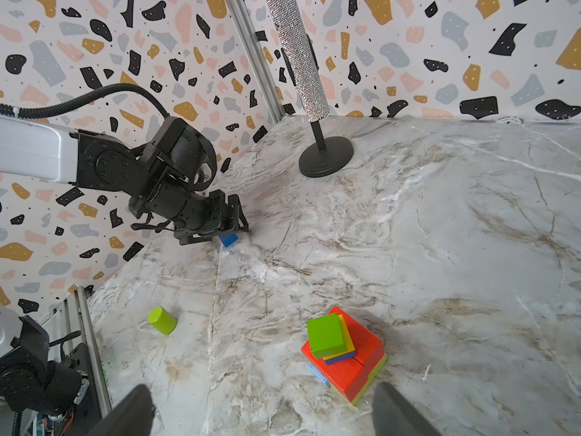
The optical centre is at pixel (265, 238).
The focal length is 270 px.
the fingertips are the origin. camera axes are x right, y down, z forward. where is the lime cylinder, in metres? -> -0.161, 0.070, 0.346
